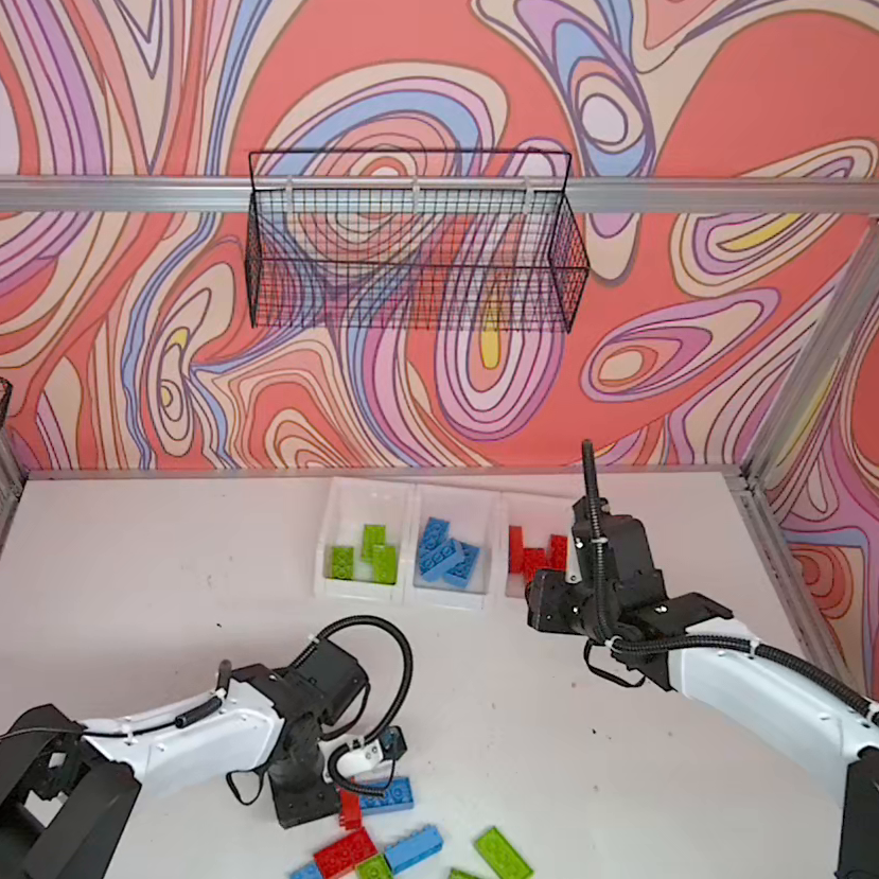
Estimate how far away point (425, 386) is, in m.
1.176
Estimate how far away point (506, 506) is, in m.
1.100
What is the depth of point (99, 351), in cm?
111.7
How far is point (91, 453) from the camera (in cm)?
125.2
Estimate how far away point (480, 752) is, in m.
0.938
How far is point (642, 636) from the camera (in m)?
0.655
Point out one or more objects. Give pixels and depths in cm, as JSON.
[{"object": "green lego", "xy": [384, 560], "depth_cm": 111.2}, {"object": "green lego", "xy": [378, 551], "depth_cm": 111.8}]
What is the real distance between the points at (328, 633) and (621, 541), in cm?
29.2
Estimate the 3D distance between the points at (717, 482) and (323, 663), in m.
0.821
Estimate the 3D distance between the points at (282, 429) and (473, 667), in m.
0.483
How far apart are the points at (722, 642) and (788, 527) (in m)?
0.758
